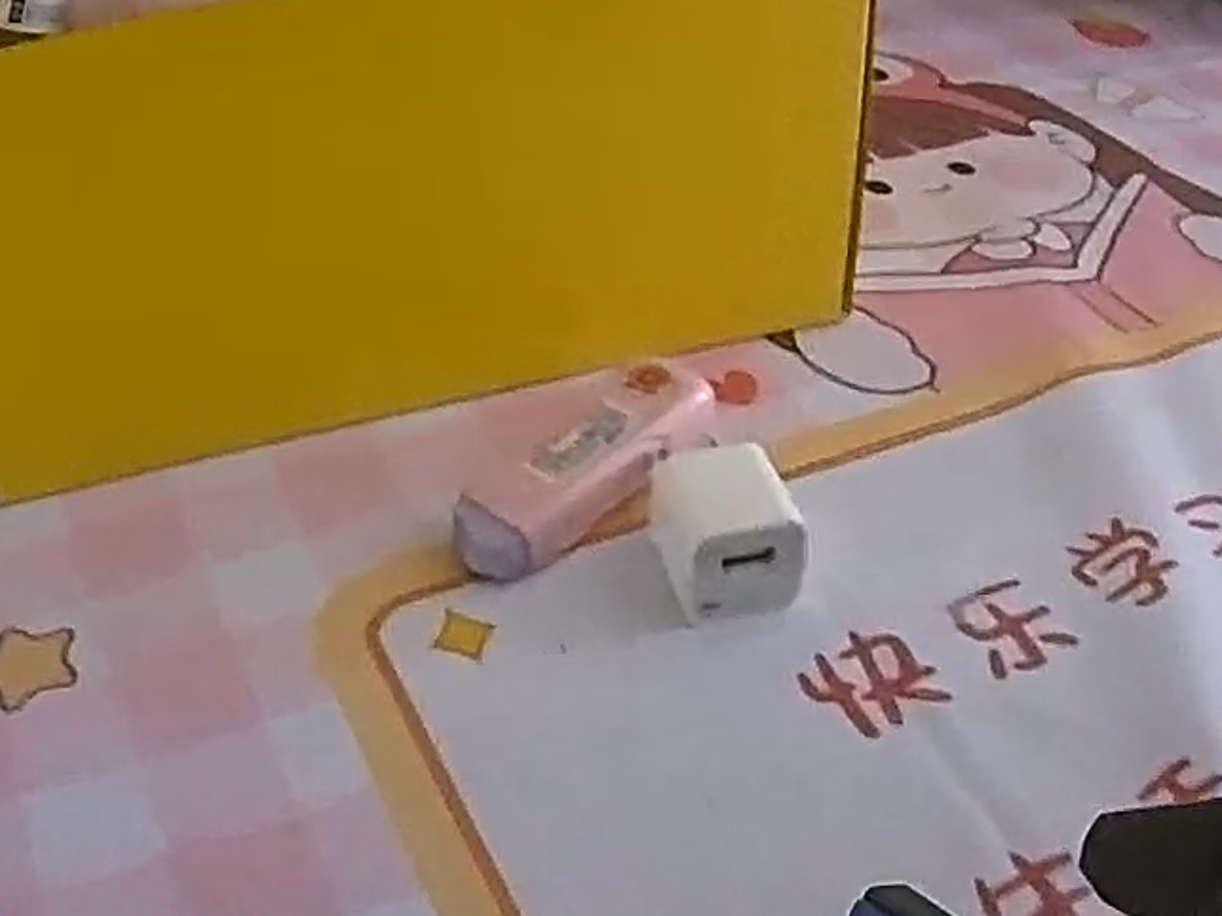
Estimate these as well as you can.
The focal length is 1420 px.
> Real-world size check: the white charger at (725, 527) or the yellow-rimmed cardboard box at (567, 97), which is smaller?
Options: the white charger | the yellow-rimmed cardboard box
the white charger
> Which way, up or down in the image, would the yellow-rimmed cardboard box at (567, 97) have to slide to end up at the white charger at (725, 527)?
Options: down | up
down
